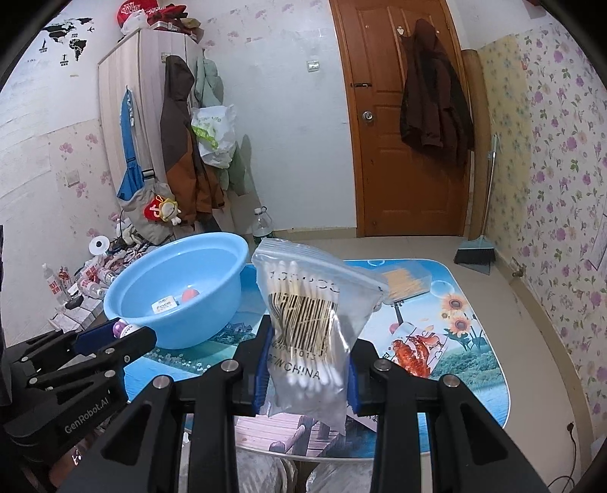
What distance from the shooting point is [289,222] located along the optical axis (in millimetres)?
1798

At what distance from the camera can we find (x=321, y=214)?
5.655ft

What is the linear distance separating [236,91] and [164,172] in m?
0.864

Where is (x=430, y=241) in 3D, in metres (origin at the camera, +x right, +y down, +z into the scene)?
(0.954, -0.139, 1.565)

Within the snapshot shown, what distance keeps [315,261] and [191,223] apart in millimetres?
1206

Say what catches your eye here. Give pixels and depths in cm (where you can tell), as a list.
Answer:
- cotton-swab bag (309, 327): 10.4 cm
- blue basin (179, 288)

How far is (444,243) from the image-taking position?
152.2cm

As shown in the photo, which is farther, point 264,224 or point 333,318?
point 264,224

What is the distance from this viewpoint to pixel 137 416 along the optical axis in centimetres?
4.4

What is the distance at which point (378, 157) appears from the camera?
1.421m

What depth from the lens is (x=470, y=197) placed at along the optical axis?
1.374m

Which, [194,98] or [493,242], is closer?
[194,98]

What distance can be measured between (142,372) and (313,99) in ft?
5.394

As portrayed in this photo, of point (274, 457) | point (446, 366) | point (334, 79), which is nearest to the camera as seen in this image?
point (274, 457)

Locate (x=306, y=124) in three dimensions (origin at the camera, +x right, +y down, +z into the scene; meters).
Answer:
(0.016, -0.926, 1.388)

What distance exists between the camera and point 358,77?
44.92 inches

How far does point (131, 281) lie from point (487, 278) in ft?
5.382

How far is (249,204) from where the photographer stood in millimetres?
1762
